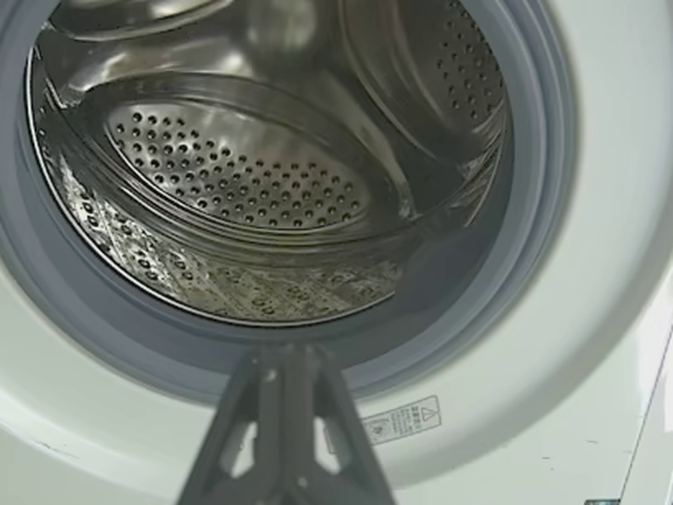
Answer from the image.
**Question:** what's the gap in depth from point (x=109, y=214) to point (x=375, y=4)
Measure in inches. Just the number.
**Answer:** 9.8

**Question:** More than 40 inches between the camera and point (x=134, y=446)? Answer yes or no.
**Answer:** no

**Question:** Please tell me the depth of point (x=92, y=301) as seen from the camera. Measure in inches. Just the number.
**Answer:** 20.5

**Question:** Guess how far point (x=359, y=71) is from the lens. Measure in inches. Just the number.
**Answer:** 32.7

**Question:** Tell me if point (x=660, y=145) is nearer to the camera than 10 inches. Answer yes or no.
**Answer:** no

**Question:** From where this photo was taken, how far away is point (x=649, y=379)? Measure in inches. Just the number.
**Answer:** 20.5

**Question:** Measure the straight-line distance from point (x=92, y=301) to point (x=134, y=446). Measure in inches. Just the number.
**Answer:** 4.5

